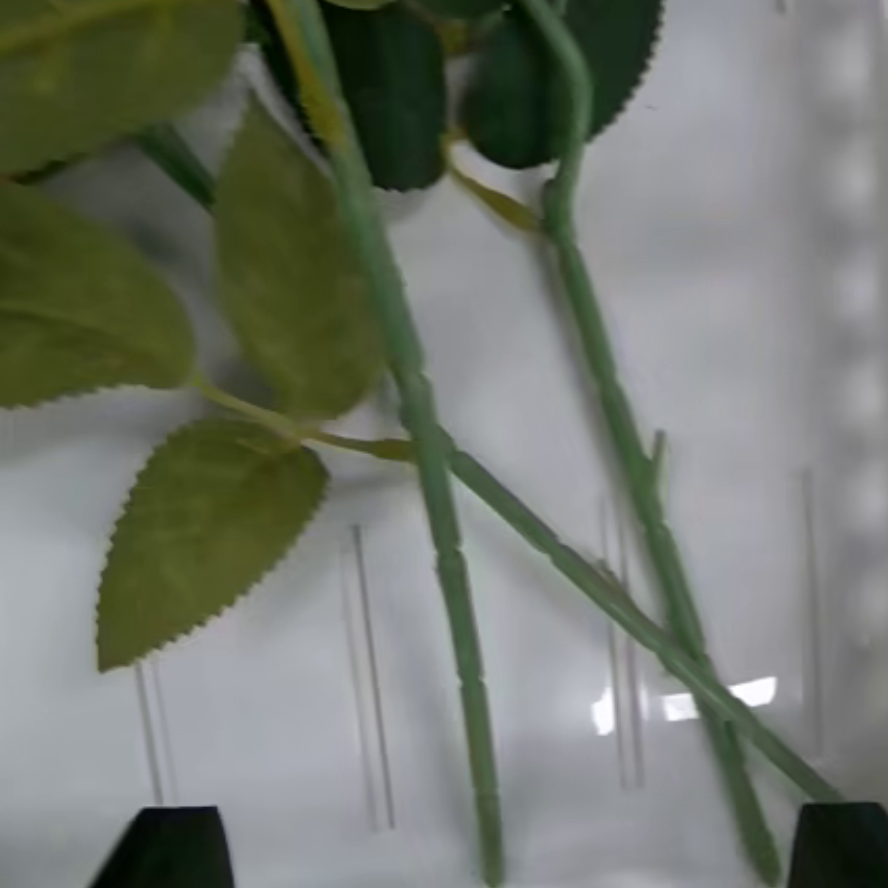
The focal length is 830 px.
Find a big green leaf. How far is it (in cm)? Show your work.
Location: (203, 519)
Opposite edges: (127, 504), (247, 590)
Size in pixels = √((247 - 127)² + (590 - 504)²) = 148 px
Real size ≈ 2.8 cm
Distance = focal length · real size / size in pixels = 830 · 2.8 / 148 = 15.7 cm
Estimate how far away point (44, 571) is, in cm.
17.9
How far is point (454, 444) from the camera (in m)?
0.185
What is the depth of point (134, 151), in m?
0.168
